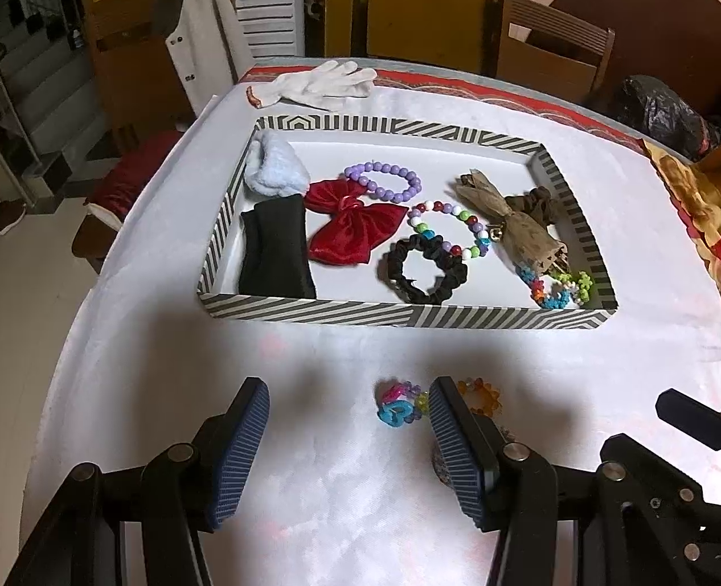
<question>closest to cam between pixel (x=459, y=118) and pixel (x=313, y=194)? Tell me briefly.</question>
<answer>Pixel (x=313, y=194) is closer to the camera.</answer>
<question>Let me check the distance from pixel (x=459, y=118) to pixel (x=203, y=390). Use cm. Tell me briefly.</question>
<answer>About 44.8cm apart.</answer>
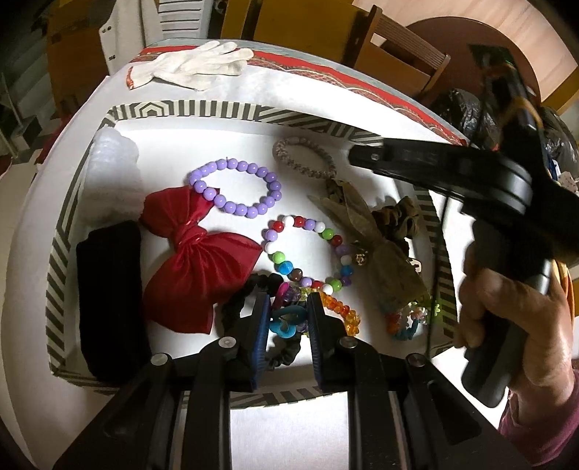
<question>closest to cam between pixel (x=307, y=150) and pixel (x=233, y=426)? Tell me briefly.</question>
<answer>Pixel (x=233, y=426) is closer to the camera.</answer>
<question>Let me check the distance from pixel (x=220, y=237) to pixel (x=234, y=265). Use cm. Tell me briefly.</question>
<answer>About 2.0cm apart.</answer>
